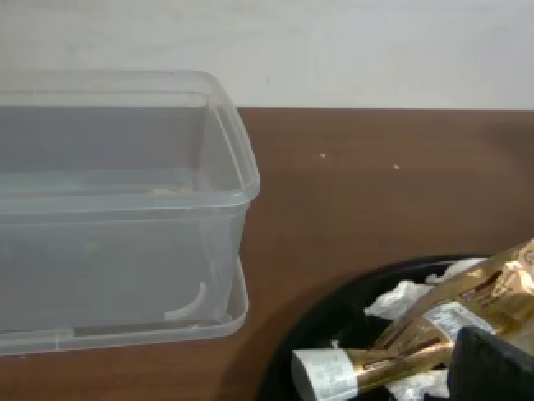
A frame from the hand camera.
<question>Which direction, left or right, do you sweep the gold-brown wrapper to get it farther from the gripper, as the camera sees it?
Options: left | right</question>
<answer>right</answer>
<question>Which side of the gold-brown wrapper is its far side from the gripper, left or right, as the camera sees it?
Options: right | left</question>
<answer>right</answer>
